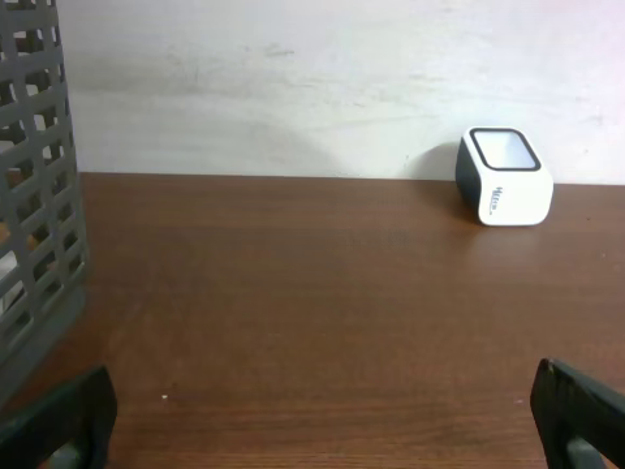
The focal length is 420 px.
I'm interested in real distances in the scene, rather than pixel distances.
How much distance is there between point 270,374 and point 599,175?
587 millimetres

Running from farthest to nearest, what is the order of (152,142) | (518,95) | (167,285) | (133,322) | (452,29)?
1. (152,142)
2. (518,95)
3. (452,29)
4. (167,285)
5. (133,322)

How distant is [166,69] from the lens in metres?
0.555

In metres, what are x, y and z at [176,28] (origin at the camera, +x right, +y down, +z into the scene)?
(-0.169, -0.256, 0.529)

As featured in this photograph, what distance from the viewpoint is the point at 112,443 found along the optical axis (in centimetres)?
26.0

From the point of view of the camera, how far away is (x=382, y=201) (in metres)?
0.555

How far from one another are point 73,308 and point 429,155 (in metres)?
0.479

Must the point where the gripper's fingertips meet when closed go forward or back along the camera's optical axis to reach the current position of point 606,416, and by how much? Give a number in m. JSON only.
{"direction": "back", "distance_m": 0.025}

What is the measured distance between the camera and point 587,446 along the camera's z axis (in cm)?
7.6

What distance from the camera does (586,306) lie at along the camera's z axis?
375 mm

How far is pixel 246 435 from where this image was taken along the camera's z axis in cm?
26.5

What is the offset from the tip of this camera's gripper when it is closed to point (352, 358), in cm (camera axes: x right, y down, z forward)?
(2.8, 6.1, 22.5)

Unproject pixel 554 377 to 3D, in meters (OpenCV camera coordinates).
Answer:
(0.050, 0.030, 0.085)

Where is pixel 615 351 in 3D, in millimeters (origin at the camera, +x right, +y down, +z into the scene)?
(243, 94, 328)

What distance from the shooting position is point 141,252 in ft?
1.453

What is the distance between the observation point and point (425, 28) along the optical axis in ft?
1.709

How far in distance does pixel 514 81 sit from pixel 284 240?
1.232 ft

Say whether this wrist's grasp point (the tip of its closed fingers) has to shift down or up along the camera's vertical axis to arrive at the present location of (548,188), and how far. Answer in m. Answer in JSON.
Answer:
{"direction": "up", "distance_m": 0.088}

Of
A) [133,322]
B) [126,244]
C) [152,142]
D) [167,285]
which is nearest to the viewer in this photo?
[133,322]

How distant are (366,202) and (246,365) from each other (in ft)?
0.982

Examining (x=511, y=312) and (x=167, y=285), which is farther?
(x=167, y=285)

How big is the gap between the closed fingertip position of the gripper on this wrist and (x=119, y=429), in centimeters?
23.1

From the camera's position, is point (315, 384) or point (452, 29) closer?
point (315, 384)

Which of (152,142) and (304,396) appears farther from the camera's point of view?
(152,142)

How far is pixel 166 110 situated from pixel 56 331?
1.164 feet

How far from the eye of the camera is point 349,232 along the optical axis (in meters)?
0.483

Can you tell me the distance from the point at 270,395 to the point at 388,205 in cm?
32.3
